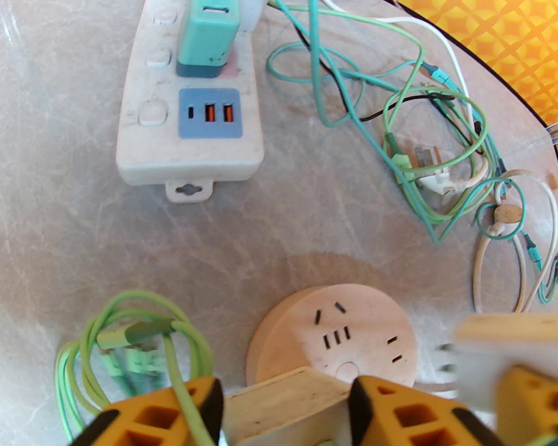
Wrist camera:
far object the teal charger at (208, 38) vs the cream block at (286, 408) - the teal charger
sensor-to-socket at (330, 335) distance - 14.8cm
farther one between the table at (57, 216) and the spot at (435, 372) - the spot at (435, 372)
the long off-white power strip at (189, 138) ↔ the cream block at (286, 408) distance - 12.9cm
